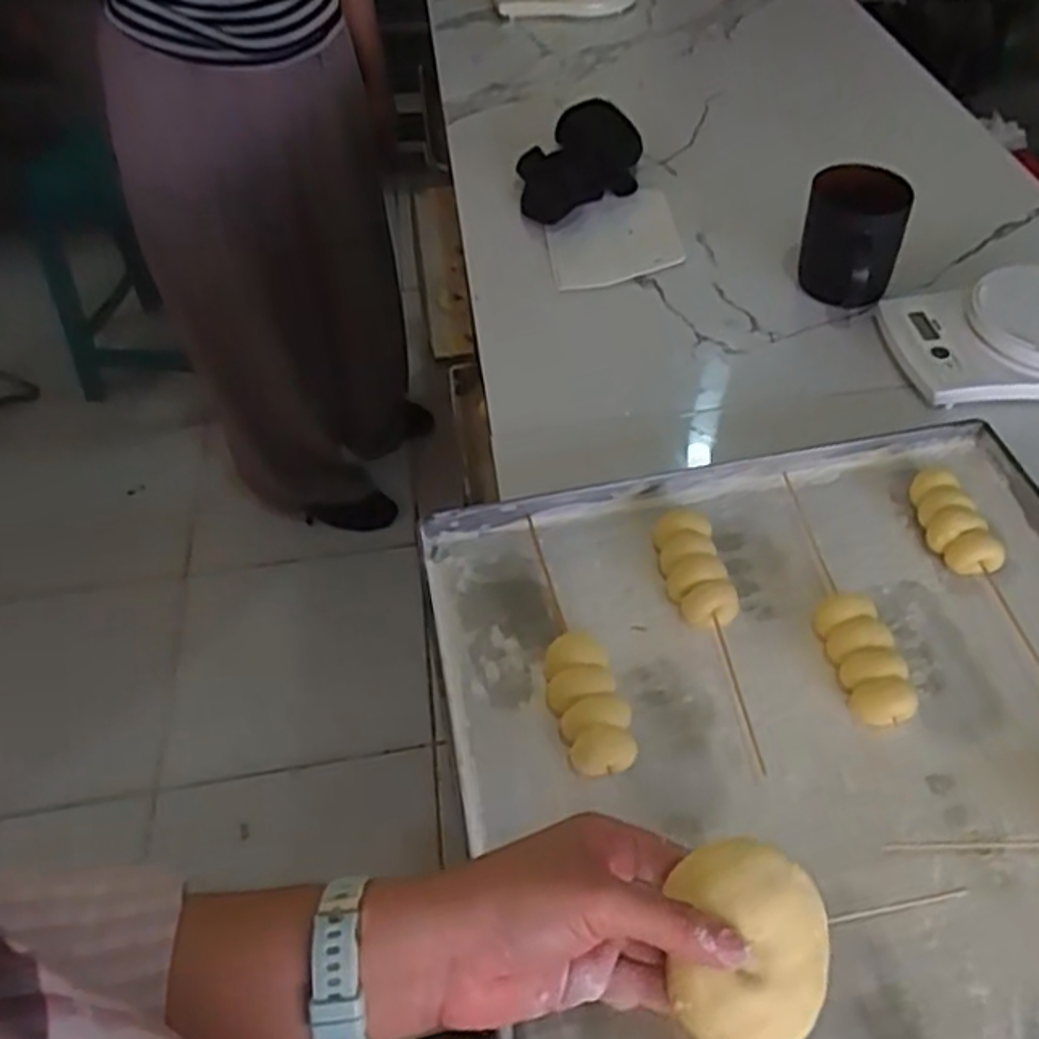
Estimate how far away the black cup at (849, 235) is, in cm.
75.5
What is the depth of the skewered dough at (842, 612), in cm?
55.8
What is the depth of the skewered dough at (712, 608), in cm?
53.6
